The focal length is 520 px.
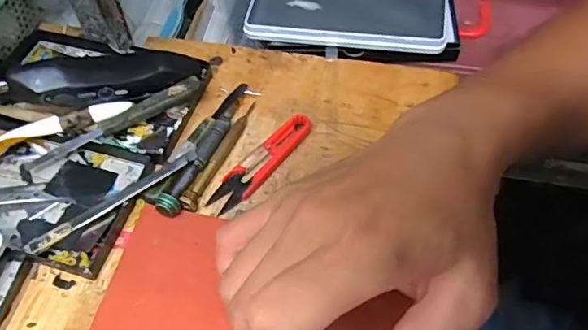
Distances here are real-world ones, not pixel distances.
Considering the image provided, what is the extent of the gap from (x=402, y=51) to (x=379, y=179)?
0.890 feet

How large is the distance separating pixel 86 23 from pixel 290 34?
0.18 meters

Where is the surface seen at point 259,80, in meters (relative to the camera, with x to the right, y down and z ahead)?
(-0.030, -0.072, 0.444)

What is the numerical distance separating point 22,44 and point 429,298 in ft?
1.38

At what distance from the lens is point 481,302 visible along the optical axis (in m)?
0.21

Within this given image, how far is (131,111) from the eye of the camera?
1.285 ft

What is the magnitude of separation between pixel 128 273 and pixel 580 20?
33.0cm

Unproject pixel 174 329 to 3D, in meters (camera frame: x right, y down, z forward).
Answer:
(-0.075, 0.103, 0.318)

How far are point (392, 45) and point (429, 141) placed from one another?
23.9cm

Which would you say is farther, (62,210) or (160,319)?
(62,210)

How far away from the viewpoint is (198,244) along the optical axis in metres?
0.35

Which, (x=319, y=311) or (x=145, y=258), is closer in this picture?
(x=319, y=311)

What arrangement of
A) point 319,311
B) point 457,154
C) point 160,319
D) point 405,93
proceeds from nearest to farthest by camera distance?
1. point 319,311
2. point 457,154
3. point 160,319
4. point 405,93

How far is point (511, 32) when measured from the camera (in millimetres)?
509

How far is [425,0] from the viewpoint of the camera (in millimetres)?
515

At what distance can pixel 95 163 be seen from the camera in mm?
391

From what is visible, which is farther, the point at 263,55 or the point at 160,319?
the point at 263,55

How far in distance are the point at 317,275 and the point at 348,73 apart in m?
0.28

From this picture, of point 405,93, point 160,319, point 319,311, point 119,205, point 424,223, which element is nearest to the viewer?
point 319,311

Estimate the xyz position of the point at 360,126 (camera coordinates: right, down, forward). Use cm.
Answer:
(5.3, -3.1, 41.4)

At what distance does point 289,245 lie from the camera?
206 mm

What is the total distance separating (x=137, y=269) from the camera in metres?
0.34

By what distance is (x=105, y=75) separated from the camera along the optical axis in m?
0.39
